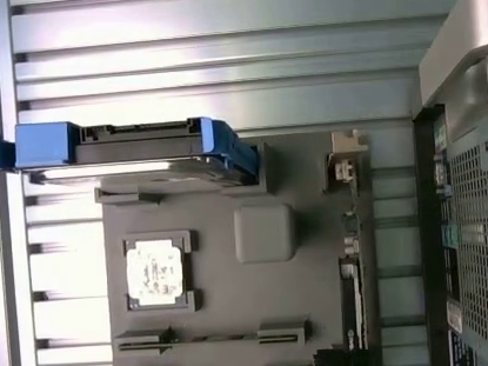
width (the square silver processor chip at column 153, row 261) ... 4.4 cm
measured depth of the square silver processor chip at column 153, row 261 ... 35.8 cm
